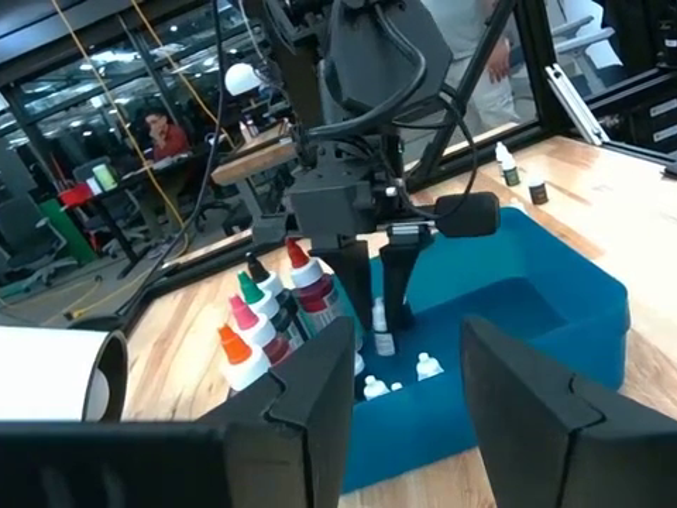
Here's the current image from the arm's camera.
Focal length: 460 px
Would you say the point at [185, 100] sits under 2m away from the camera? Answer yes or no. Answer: no
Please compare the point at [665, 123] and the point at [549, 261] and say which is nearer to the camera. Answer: the point at [549, 261]
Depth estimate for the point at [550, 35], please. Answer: around 0.681m
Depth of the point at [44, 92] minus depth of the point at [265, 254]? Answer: around 2.712m
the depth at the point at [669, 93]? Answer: around 0.651m
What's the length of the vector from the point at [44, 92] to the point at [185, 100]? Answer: around 0.977m
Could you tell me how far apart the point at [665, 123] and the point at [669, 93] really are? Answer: around 0.045m
